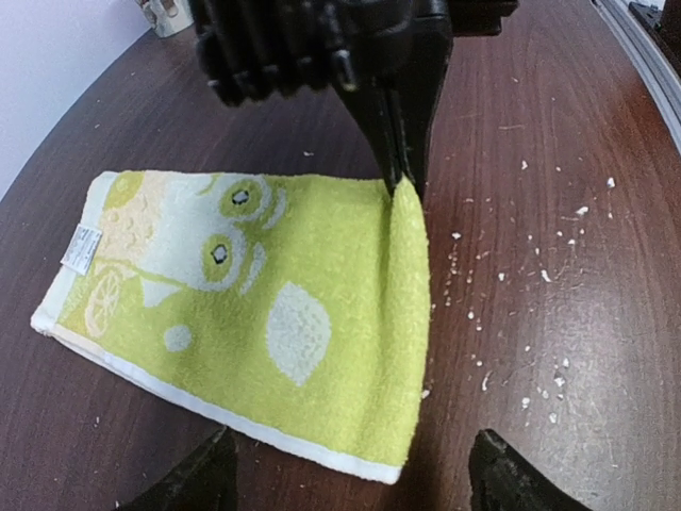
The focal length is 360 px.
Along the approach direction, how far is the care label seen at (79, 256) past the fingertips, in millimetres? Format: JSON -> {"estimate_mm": 117}
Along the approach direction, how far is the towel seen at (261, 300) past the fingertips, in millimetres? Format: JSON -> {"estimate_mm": 73}
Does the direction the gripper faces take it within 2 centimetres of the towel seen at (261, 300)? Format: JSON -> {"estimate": false}
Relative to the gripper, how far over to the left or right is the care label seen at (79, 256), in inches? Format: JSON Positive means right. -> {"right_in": -7.4}
